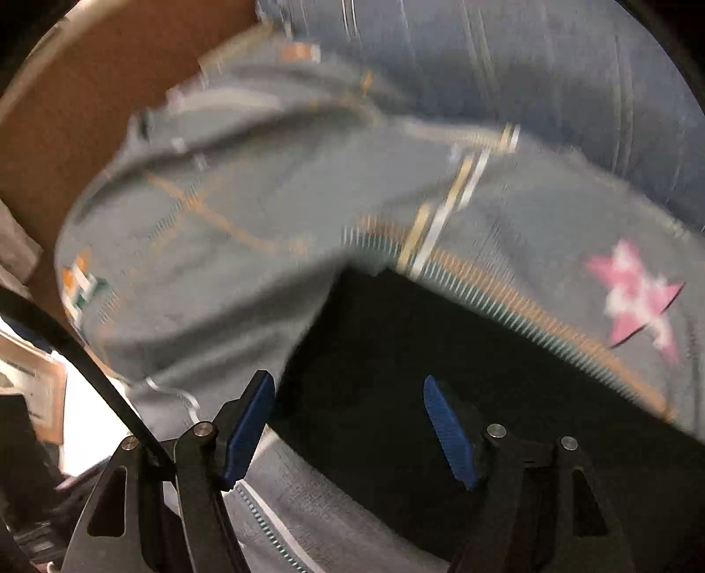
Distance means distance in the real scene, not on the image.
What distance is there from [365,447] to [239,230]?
0.203 m

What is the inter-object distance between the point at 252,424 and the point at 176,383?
167mm

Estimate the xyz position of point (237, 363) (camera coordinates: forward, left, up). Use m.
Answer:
(0.187, 0.083, -0.046)

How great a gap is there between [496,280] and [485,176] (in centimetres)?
9.9

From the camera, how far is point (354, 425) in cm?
13.6

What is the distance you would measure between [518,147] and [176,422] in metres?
0.403

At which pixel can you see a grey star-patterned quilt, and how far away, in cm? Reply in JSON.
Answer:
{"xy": [229, 265], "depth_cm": 21.4}

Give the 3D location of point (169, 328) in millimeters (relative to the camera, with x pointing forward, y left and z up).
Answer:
(191, 149, -22)

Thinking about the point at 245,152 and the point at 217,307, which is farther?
the point at 245,152

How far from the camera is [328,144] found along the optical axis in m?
0.251

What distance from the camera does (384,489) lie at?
0.116 meters

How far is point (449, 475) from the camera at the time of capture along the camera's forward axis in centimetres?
10.7

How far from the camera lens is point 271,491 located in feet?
0.459

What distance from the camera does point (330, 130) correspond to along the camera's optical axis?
249 millimetres

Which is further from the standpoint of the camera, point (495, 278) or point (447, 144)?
point (447, 144)

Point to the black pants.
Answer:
(419, 375)

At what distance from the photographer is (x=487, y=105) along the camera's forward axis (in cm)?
20.7

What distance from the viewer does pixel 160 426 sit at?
0.612 feet

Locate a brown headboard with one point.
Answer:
[88,97]

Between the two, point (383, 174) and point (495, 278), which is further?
point (383, 174)
